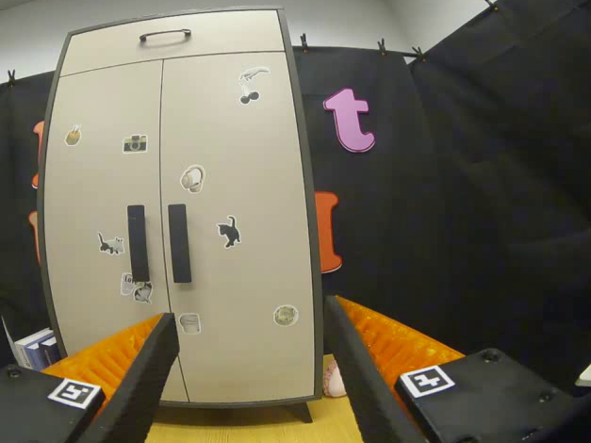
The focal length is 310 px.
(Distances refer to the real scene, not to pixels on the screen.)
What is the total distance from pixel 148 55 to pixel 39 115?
0.778m

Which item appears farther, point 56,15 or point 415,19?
point 415,19

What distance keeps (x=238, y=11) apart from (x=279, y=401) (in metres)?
0.986

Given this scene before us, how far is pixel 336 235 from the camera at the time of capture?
1099mm

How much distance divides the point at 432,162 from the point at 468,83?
420 millimetres

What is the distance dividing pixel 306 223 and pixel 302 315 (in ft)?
0.620

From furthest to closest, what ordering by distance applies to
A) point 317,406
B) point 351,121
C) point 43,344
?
point 351,121, point 317,406, point 43,344

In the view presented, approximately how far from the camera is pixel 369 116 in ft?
3.739

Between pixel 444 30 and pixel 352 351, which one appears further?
pixel 444 30

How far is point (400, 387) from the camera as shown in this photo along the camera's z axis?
7.8cm

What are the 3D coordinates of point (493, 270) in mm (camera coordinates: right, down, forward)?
(743, 228, 940)

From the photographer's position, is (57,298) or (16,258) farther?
(16,258)

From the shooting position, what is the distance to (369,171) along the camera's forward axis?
1124 millimetres

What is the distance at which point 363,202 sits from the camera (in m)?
1.116

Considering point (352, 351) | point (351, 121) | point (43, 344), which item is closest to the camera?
point (352, 351)

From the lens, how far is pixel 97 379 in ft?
0.250

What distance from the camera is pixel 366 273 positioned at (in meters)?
1.110

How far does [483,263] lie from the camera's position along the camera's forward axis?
0.985 meters

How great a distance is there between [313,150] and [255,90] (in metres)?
0.579

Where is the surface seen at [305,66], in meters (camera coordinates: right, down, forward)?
(0.068, -0.734, 1.126)

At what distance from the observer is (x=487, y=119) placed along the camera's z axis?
930 millimetres

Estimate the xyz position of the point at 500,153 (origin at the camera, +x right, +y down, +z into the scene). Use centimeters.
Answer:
(77.3, -24.3, 90.2)

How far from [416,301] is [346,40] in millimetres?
2021
